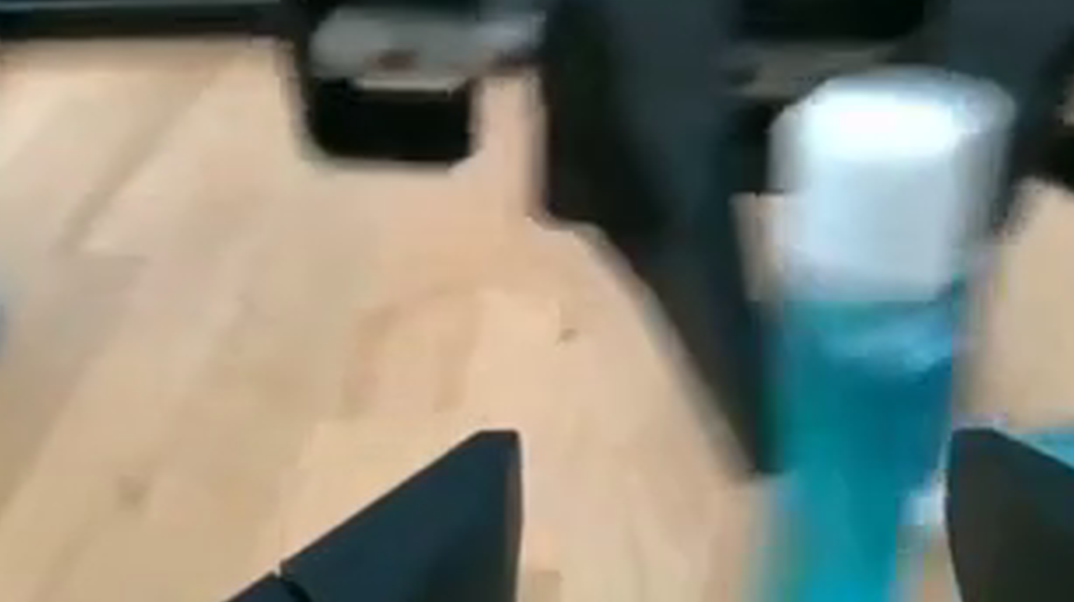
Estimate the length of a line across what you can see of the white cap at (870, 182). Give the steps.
Real span: about 2.7 cm
Edges: (774, 182), (995, 182)
Span in pixels = 995 - 774 = 221 px
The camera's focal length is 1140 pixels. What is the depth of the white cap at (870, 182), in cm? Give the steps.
Distance from the camera = focal length * real span / span in pixels = 1140 * 2.7 / 221 = 13.9 cm
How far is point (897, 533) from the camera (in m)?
0.155
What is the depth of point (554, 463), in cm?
36.2
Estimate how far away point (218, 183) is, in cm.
48.0
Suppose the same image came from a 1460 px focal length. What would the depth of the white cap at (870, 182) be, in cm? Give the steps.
Distance from the camera = focal length * real span / span in pixels = 1460 * 2.7 / 221 = 17.8 cm
